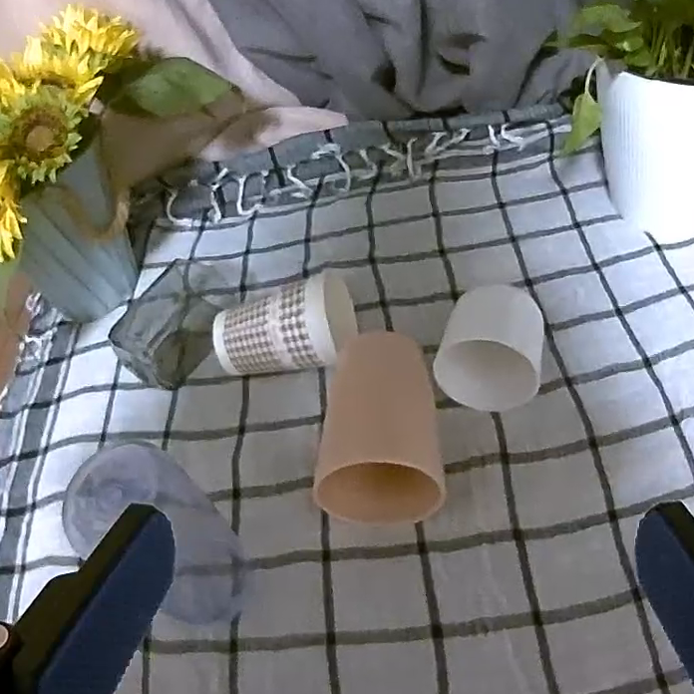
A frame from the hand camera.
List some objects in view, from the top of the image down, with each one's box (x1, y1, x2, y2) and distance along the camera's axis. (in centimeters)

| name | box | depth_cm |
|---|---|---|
| blue-gray vase | [20, 145, 139, 322] | 50.4 |
| patterned paper cup | [212, 270, 357, 376] | 40.8 |
| white cup | [433, 285, 544, 413] | 38.2 |
| beige cup | [314, 332, 446, 523] | 31.2 |

